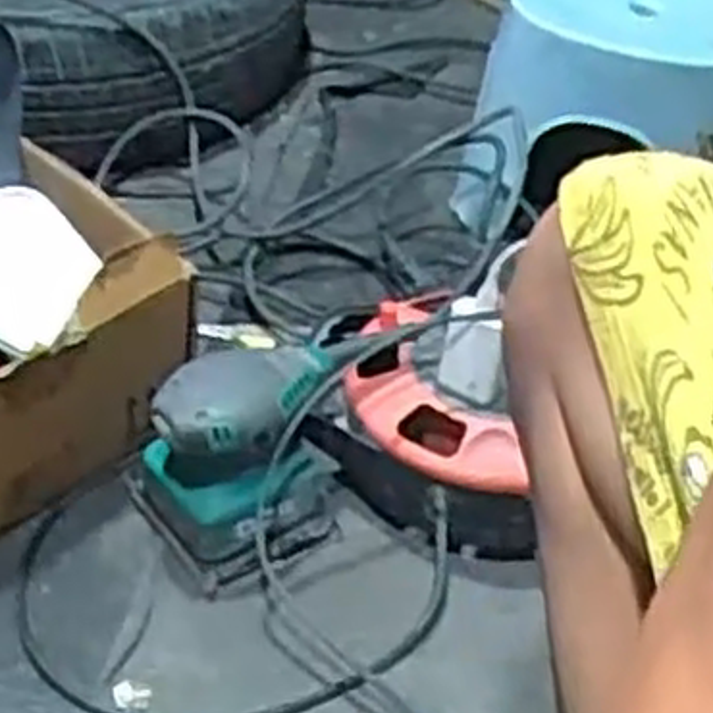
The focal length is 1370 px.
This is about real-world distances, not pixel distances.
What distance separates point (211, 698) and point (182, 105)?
586 millimetres

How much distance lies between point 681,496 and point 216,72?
84.9 centimetres

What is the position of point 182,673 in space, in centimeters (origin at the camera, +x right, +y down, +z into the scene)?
(-10.6, 19.3, 82.6)

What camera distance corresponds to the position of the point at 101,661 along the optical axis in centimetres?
82.9

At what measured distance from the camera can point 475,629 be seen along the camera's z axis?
0.868 m

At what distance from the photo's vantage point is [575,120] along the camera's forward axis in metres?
1.143

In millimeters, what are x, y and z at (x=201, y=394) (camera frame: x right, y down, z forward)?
(-95, 23, 834)

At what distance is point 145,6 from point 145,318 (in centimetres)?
39.8

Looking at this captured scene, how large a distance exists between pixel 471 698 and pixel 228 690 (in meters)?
0.147

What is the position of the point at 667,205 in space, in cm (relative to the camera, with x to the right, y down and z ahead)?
(10.8, -5.3, 48.5)

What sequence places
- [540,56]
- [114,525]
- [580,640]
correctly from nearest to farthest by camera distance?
[580,640]
[114,525]
[540,56]

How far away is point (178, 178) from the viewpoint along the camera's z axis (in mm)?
1231

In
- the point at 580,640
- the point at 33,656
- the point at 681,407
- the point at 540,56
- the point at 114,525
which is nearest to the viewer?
the point at 681,407

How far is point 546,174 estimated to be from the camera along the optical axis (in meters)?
1.165

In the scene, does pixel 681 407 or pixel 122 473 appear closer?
pixel 681 407

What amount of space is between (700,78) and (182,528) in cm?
55.5

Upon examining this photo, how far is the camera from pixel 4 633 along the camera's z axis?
0.839 meters

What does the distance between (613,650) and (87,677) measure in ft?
1.364

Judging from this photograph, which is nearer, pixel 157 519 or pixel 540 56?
pixel 157 519

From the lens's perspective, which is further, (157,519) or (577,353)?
(157,519)

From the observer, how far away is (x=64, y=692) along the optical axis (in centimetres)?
81.1

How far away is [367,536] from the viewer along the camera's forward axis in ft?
3.045

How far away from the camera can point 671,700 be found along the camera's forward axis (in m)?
0.359
